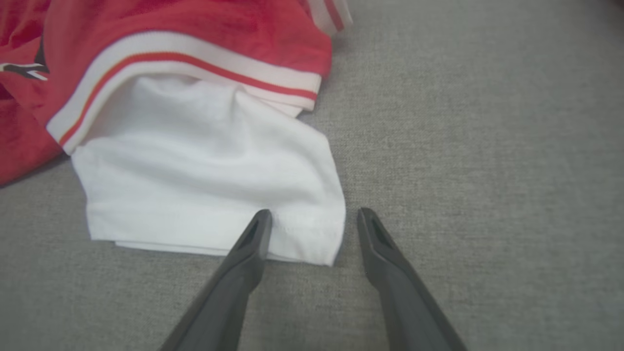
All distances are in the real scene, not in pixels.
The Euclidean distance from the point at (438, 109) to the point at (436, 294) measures 7 cm.
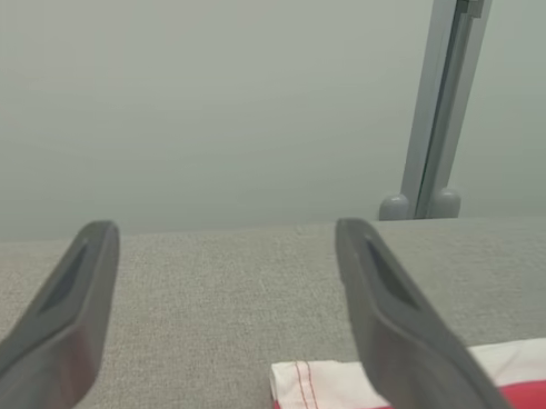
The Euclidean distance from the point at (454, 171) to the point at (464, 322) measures 48 cm.
